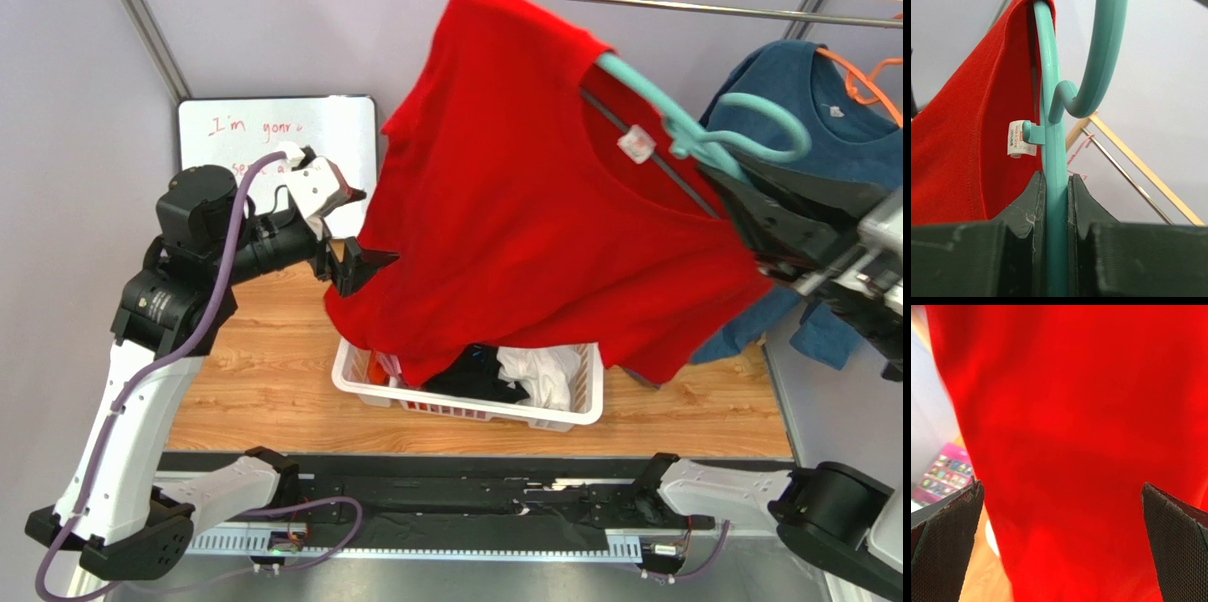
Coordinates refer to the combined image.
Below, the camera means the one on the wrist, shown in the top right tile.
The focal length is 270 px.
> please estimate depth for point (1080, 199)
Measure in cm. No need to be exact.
10cm
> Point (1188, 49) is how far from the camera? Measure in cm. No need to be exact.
73cm
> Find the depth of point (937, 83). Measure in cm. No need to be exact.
102cm
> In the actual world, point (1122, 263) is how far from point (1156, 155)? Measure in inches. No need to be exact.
30in
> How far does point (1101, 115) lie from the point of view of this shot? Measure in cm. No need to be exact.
83cm
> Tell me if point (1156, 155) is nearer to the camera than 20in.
no
